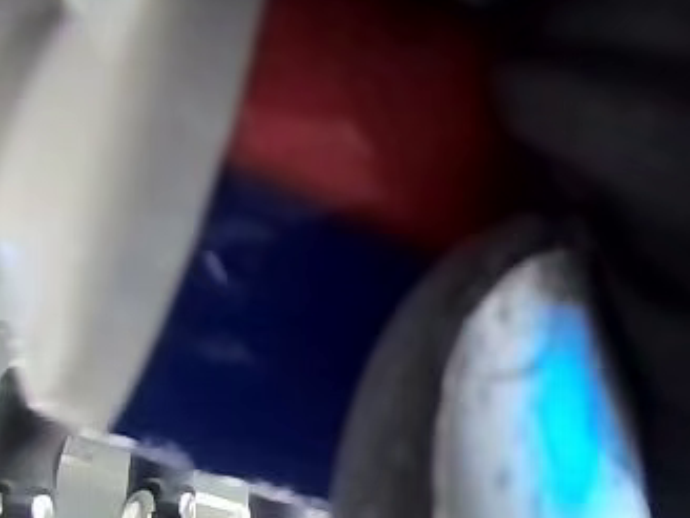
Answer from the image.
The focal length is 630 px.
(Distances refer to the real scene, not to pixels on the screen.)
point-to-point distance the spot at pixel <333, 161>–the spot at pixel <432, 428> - 27 mm.
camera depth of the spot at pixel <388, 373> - 60 mm.
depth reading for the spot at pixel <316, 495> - 76 mm.
